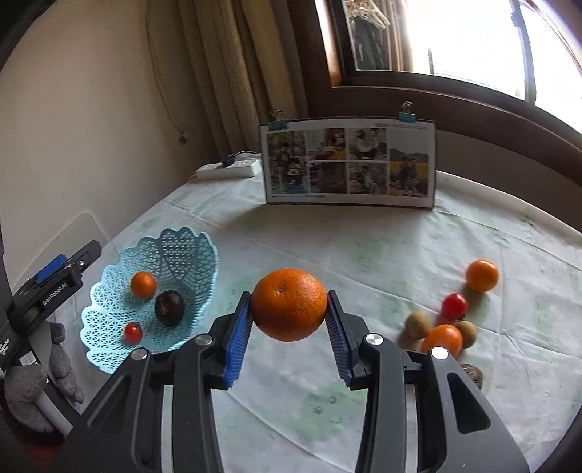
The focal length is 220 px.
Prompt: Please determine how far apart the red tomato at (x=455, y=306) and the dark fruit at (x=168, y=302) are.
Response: 307 mm

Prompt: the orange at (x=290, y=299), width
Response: 37 mm

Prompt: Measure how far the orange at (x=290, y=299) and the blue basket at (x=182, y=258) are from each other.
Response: 246 mm

